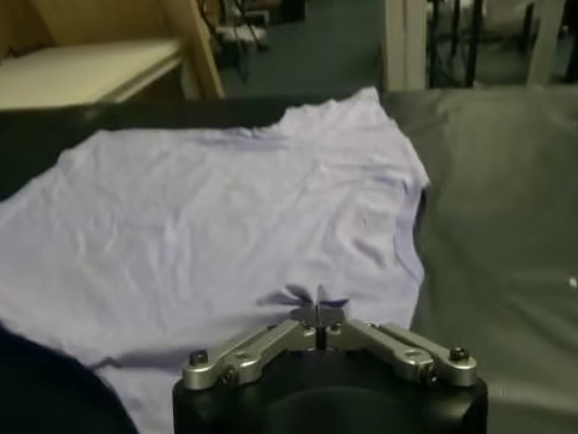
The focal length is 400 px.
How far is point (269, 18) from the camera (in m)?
4.901
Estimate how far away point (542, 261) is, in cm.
32.6
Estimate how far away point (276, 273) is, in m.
0.347
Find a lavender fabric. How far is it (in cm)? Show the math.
Location: (183, 231)
Opposite edges: (19, 333), (416, 155)
Size in pixels = √((416 − 19)² + (333 − 155)²) = 435 px
True size ≈ 44.1 cm
Distance = focal length × true size ÷ size in pixels = 400 × 44.1 ÷ 435 = 40.6 cm
